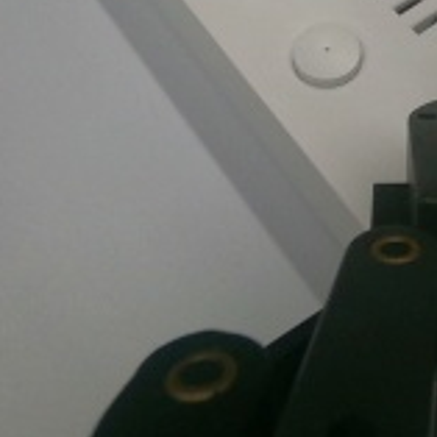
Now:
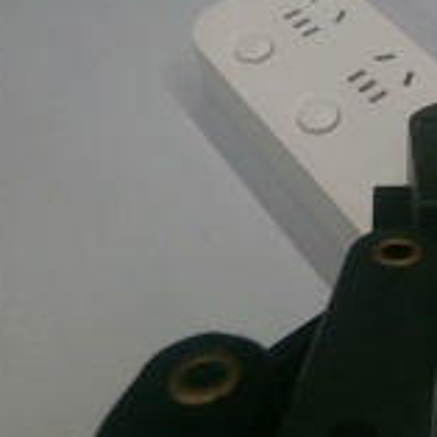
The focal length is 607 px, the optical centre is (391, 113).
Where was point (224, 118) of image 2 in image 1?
out of view
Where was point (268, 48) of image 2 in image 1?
out of view
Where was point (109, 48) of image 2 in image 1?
out of view
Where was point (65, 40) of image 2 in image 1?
out of view
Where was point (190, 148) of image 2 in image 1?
out of view
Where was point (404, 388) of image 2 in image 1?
on the gripper
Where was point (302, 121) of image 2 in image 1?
out of view
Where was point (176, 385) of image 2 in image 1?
on the gripper
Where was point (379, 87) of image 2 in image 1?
out of view
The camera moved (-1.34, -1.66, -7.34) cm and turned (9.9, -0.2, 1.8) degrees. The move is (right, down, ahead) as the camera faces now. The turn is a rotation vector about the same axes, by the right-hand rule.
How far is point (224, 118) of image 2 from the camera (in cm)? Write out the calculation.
Same point in image 1: out of view, so can't triangulate
Estimated depth: about 25.3 cm
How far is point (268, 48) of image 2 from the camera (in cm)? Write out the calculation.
Same point in image 1: out of view, so can't triangulate
Estimated depth: about 23.2 cm
